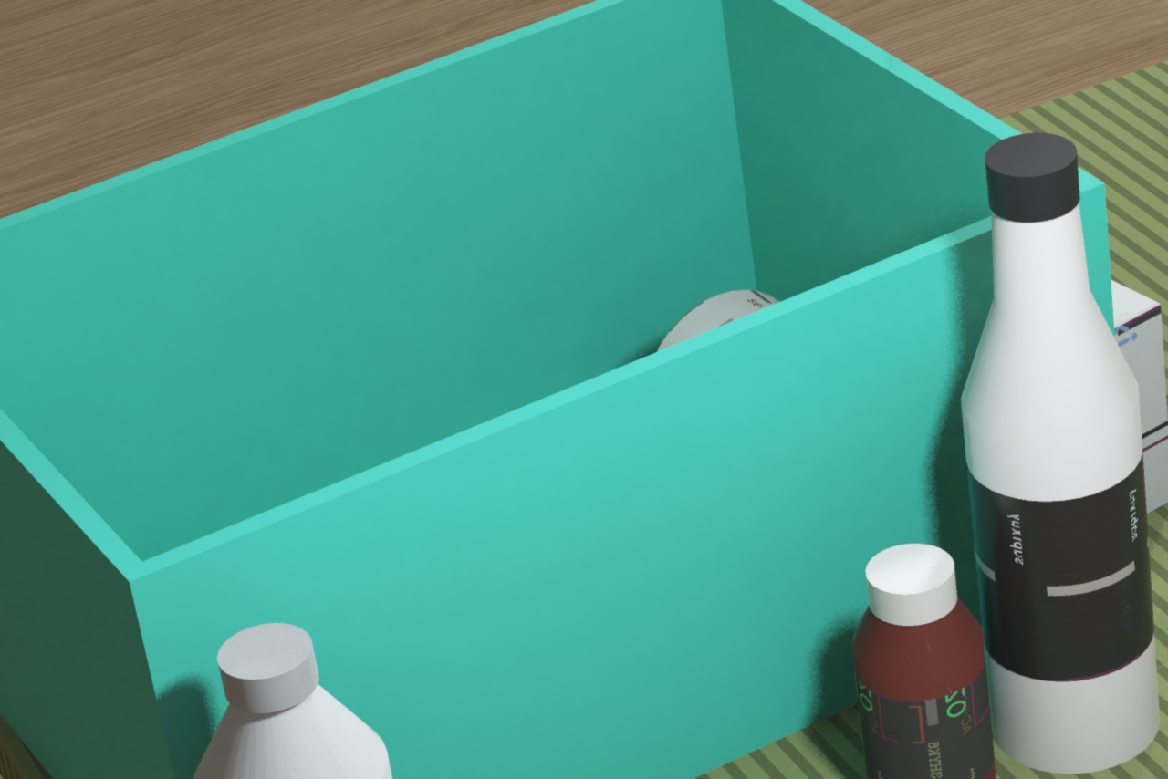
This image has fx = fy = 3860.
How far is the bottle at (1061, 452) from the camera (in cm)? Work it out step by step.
Actual size: about 5.9 cm
Opposite edges: (967, 459), (1141, 447)
Apparent size = sqrt((1141 - 967)^2 + (459 - 447)^2) = 174 px
Distance from the camera = focal length * actual size / apparent size = 3860 * 5.9 / 174 = 130.9 cm
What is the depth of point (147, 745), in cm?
128.2
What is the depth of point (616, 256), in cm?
158.9
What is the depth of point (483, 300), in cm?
156.4
